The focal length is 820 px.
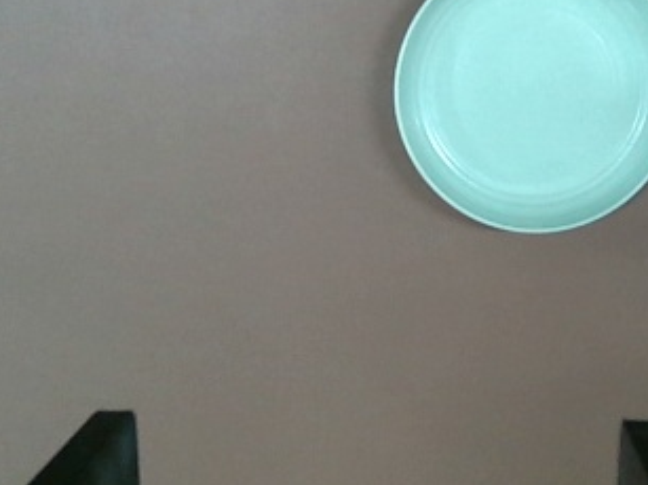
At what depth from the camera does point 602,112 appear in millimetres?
560

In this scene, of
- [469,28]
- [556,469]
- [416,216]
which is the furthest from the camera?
[556,469]

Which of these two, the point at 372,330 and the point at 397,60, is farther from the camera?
the point at 372,330

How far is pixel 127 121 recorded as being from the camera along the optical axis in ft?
2.006

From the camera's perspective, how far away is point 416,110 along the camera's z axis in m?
0.570

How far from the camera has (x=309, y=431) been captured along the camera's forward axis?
0.658 metres

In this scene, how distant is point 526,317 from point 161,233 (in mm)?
280

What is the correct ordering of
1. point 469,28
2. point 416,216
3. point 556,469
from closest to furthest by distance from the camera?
point 469,28 < point 416,216 < point 556,469

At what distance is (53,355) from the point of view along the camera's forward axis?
66.7cm

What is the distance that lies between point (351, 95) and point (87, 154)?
199 millimetres

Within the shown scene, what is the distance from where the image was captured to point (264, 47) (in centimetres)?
58.5

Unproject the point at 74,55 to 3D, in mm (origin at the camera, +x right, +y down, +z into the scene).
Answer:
(-178, -135, 603)

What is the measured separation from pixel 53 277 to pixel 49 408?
0.346 feet

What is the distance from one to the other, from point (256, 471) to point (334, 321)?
13.8 centimetres

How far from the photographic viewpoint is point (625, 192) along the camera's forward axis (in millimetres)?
555

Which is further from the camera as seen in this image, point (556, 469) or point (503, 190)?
point (556, 469)

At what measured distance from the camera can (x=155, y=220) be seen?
62.9 cm

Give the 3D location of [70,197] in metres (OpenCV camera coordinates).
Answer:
(-0.185, -0.035, 0.632)

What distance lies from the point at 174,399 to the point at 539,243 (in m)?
0.304

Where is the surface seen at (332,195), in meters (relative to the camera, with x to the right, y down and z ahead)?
(0.007, -0.036, 0.607)

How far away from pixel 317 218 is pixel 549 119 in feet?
0.606

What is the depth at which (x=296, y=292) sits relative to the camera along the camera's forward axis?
0.630 meters

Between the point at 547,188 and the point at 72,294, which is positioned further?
the point at 72,294
